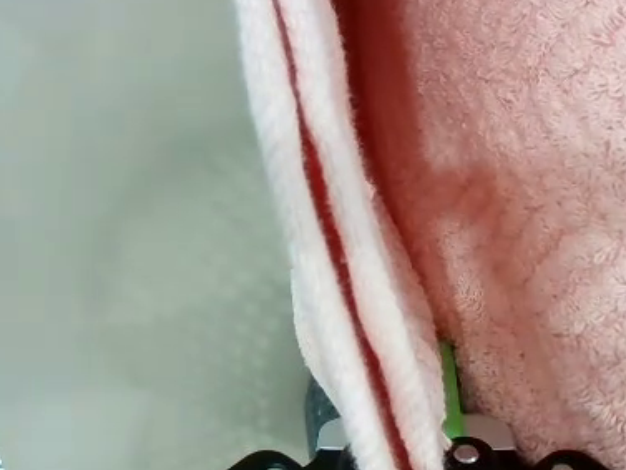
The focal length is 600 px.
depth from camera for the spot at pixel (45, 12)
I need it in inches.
17.5 inches
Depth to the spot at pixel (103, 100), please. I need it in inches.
18.6 inches
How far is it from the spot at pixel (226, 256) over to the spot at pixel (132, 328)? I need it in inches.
4.3 inches
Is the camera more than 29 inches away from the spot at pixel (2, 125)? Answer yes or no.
no
